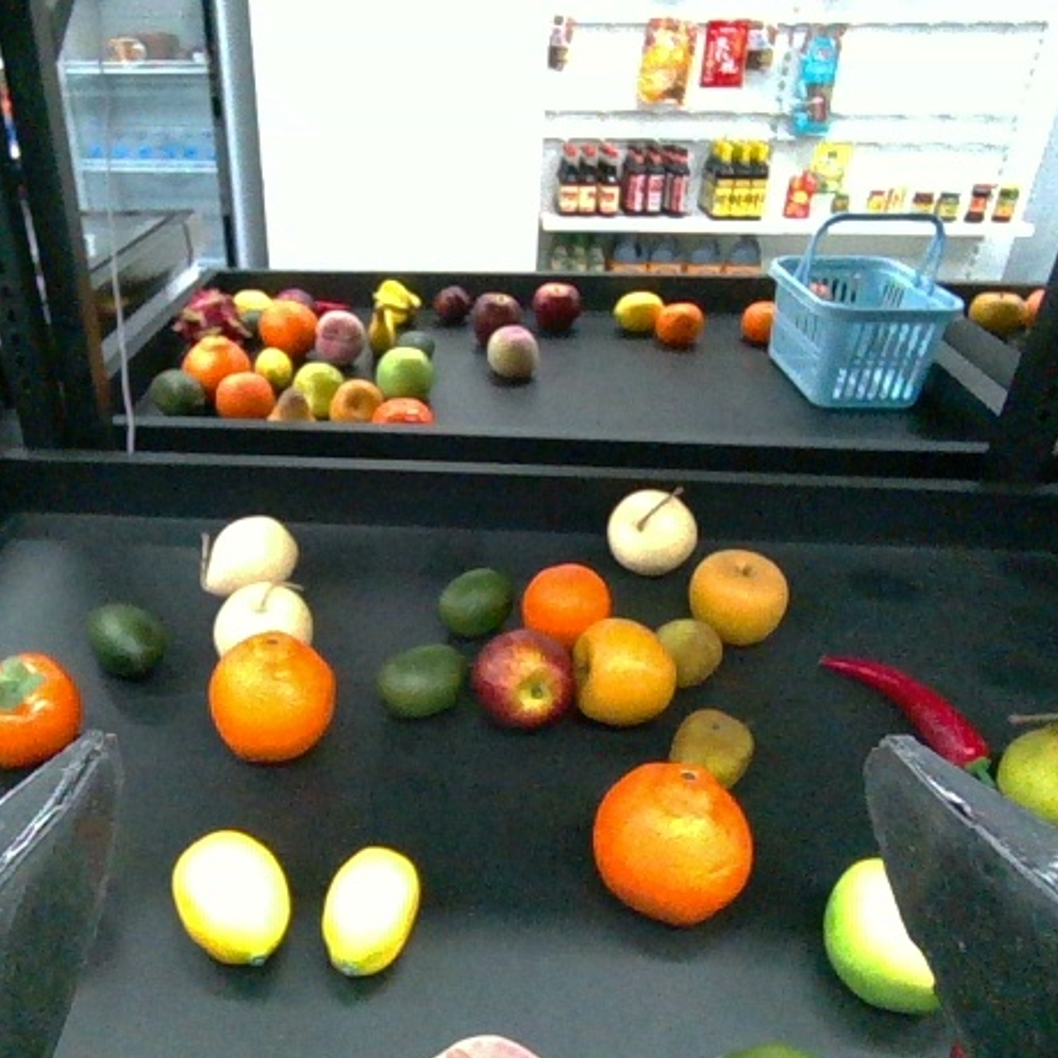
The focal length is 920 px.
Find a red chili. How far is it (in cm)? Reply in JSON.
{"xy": [918, 702], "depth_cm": 74.4}
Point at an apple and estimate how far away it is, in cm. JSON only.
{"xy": [525, 677], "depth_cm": 71.8}
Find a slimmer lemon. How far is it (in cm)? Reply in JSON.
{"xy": [371, 909], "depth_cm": 55.1}
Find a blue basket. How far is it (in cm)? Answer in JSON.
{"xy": [861, 323], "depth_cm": 134.2}
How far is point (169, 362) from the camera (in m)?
1.489
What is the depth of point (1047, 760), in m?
0.631
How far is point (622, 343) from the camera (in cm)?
164.8
